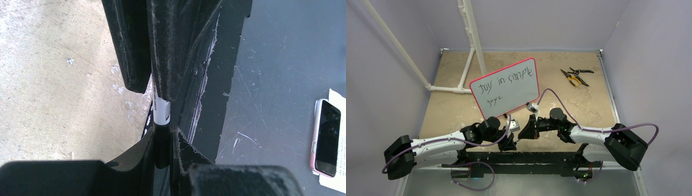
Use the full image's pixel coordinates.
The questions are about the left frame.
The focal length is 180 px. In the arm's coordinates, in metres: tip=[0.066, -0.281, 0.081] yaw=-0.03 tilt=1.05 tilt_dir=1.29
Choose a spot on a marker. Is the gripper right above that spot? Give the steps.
Marker: at (161, 110)
Going straight down, the gripper lands at: (145, 127)
Error right in the picture ≈ -0.020 m (as if seen from straight overhead; perspective puts the point's pixel right of the landing spot)
Error up in the picture ≈ 0.010 m
Picture right, in the arm's axes = (cos(yaw), sin(yaw)) = (cos(-0.03), sin(-0.03)) = (1.000, -0.030)
Picture up, in the arm's axes = (-sin(yaw), cos(yaw)) = (0.030, 1.000)
Move = error right × picture right + error up × picture up = -0.020 × (1.000, -0.030) + 0.010 × (0.030, 1.000) = (-0.020, 0.011) m
New position = tip + move = (0.066, -0.281) + (-0.020, 0.011) = (0.046, -0.270) m
Distance to move = √((-0.020)² + 0.011²) = 0.023 m
Lined up (within 0.02 m)? 0.023 ≥ 0.02, so no
